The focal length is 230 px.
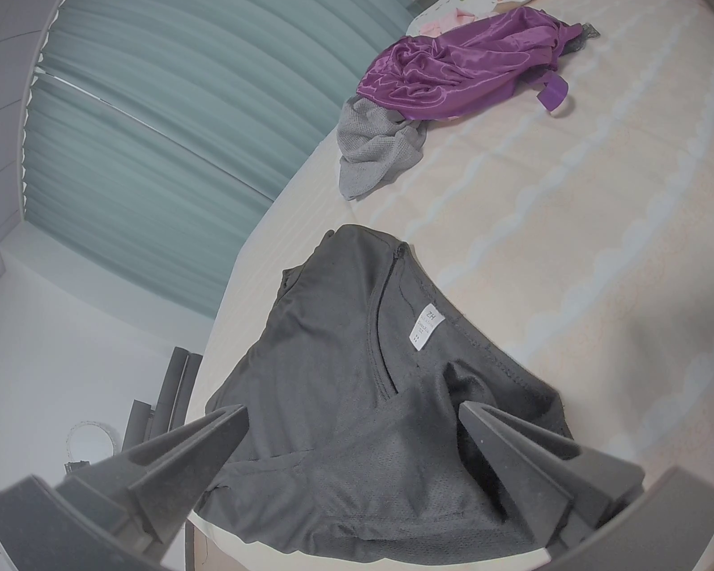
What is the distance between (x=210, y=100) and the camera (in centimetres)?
102.3

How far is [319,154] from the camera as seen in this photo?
2.999 ft

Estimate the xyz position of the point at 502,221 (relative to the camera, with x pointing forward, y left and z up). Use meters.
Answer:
(0.162, -0.113, 0.051)

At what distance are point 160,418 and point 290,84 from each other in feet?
8.77

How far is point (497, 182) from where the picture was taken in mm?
179

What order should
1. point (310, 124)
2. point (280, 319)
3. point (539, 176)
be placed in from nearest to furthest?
1. point (539, 176)
2. point (280, 319)
3. point (310, 124)

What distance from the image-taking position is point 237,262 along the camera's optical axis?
130.4cm

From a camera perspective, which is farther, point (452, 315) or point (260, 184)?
point (260, 184)

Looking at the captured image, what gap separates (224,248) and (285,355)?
186.8 centimetres

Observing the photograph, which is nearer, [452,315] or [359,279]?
[452,315]

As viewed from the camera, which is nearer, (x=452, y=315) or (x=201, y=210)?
(x=452, y=315)

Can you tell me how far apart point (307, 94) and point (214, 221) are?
3.752 feet

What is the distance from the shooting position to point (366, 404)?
0.556 ft

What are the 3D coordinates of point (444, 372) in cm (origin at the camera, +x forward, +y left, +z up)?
(13.1, -5.4, -5.2)

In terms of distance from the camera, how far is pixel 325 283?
297 mm

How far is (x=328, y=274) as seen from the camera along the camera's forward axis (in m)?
0.30

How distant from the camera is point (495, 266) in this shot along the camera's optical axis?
15.2 cm

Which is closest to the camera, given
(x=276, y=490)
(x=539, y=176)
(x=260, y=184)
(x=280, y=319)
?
(x=539, y=176)

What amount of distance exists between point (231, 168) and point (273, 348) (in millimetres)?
1543

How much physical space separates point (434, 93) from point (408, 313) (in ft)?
0.89

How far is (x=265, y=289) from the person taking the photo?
531mm

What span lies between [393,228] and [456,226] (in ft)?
0.27

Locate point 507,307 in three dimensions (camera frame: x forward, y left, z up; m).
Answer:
(0.134, -0.097, -0.014)
